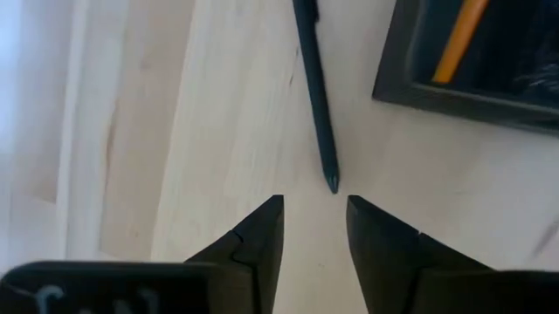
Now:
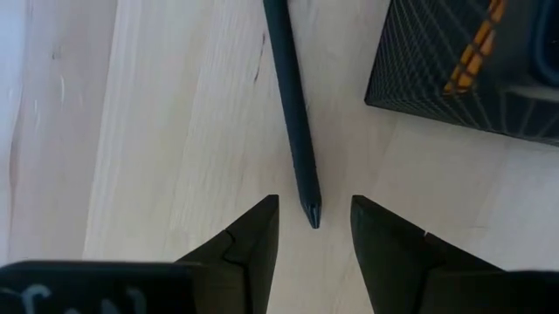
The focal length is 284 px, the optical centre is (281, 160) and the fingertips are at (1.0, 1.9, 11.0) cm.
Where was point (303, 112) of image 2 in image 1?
[325, 106]
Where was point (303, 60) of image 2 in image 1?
[325, 67]
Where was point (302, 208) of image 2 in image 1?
[324, 179]
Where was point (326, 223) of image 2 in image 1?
[343, 190]
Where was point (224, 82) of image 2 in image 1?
[266, 85]
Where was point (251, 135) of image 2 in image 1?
[287, 125]
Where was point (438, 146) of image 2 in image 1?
[430, 129]
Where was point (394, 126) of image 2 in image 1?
[395, 115]
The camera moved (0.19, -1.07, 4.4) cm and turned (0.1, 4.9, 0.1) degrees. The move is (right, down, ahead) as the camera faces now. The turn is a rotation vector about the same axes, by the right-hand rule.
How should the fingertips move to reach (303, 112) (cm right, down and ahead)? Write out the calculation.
Match in image 1: (325, 106)
Lens distortion: small
Without the rotation = (325, 106) rotated by (-0.1, -4.9, -0.1) degrees = (300, 107)
Disparity in y = 107 - 112 = -5 px, too small to triangulate
Depth ≈ 12.7 cm
Right of the camera = (x - centre x) * depth / focal length = (303 - 281) * 12.7 / 284 = 1.0 cm
Down from the camera = (y - centre y) * depth / focal length = (112 - 160) * 12.7 / 284 = -2.1 cm
From the fingertips = (right, down, depth) - fingertips = (1.0, -2.1, 12.7) - (1.0, 1.9, 11.0) = (0.0, -4.0, 1.7) cm
Is that point where the fingertips would close? no
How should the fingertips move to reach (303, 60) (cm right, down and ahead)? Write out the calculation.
Match in image 1: (325, 67)
Lens distortion: small
Without the rotation = (325, 67) rotated by (-0.1, -4.9, -0.1) degrees = (300, 68)
Disparity in y = 68 - 60 = 8 px, too small to triangulate
Depth ≈ 12.6 cm
Right of the camera = (x - centre x) * depth / focal length = (303 - 281) * 12.6 / 284 = 1.0 cm
Down from the camera = (y - centre y) * depth / focal length = (60 - 160) * 12.6 / 284 = -4.4 cm
From the fingertips = (right, down, depth) - fingertips = (1.0, -4.4, 12.6) - (1.0, 1.9, 11.0) = (0.0, -6.3, 1.6) cm
Is that point where the fingertips would close? no
